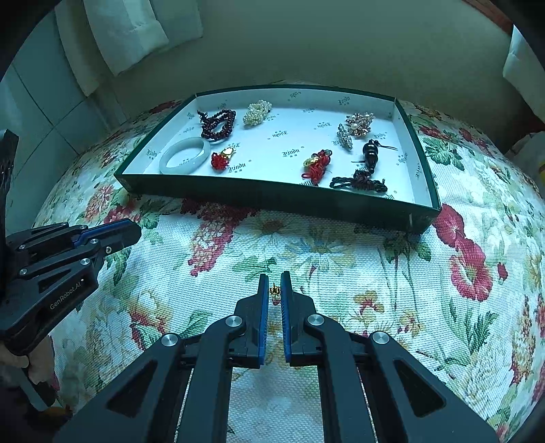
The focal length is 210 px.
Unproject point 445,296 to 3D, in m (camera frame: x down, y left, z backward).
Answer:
(0.053, -0.132, -0.115)

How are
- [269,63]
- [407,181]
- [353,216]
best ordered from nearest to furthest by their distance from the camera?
[353,216] < [407,181] < [269,63]

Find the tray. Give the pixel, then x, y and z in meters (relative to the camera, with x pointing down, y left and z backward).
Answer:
[273, 196], at (-0.024, 0.001, -0.158)

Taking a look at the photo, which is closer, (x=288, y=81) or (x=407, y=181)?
(x=407, y=181)

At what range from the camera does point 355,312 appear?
0.12m

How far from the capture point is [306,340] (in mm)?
65

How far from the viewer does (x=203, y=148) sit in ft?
0.73

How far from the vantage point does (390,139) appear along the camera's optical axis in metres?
0.22

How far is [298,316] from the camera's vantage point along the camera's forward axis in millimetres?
76

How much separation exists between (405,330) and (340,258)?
73mm

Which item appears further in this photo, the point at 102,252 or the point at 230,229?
the point at 230,229

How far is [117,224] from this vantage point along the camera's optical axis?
0.14 m

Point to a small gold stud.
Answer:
(274, 291)

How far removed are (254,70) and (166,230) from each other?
0.46 meters

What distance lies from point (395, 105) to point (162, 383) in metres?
0.35

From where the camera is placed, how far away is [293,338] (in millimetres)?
66

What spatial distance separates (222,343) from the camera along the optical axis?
0.197 ft

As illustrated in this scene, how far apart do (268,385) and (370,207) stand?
0.14 metres

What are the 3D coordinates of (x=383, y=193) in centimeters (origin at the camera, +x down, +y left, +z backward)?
(-3.2, -10.0, -17.2)
